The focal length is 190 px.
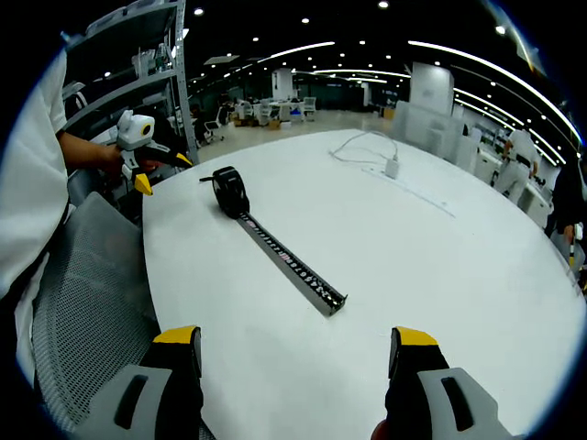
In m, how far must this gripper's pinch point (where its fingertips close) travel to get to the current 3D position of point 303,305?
0.093

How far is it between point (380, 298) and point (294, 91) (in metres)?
5.828

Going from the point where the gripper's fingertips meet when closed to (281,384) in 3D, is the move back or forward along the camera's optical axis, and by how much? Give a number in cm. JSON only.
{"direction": "forward", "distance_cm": 2.1}

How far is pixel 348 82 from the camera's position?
417.5 cm

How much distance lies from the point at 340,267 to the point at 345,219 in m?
0.107

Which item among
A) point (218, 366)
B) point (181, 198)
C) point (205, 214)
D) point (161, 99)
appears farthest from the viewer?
point (161, 99)

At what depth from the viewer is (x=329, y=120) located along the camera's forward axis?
12.635 feet

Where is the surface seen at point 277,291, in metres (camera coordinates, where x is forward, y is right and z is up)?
(0.230, -0.023, -0.071)

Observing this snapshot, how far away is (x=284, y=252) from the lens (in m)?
0.270

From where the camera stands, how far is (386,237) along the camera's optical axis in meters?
0.300

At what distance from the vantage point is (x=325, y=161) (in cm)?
53.4

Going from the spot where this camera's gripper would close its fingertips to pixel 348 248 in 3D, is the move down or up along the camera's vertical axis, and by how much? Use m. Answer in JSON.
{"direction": "up", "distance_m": 0.038}

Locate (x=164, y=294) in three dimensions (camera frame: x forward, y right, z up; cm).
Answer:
(21.4, -18.1, -8.5)

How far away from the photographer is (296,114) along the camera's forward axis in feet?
12.018

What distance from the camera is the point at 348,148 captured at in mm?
638

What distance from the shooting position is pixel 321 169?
491 mm

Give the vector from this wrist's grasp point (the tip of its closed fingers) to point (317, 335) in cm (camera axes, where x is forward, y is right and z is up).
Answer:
(6.2, 1.9, -4.9)

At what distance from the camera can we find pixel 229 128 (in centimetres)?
388.3

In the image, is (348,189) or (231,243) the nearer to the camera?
(231,243)

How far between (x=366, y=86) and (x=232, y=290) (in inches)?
239.02

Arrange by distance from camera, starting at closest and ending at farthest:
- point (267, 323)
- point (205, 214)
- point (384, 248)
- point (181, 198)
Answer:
point (267, 323) → point (384, 248) → point (205, 214) → point (181, 198)

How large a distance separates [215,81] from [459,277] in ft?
19.441

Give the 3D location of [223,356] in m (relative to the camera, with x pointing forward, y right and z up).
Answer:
(0.165, -0.077, -0.130)

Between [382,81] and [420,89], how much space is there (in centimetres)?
146.6

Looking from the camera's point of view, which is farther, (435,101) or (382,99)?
(382,99)

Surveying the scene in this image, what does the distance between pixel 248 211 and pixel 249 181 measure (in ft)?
0.405
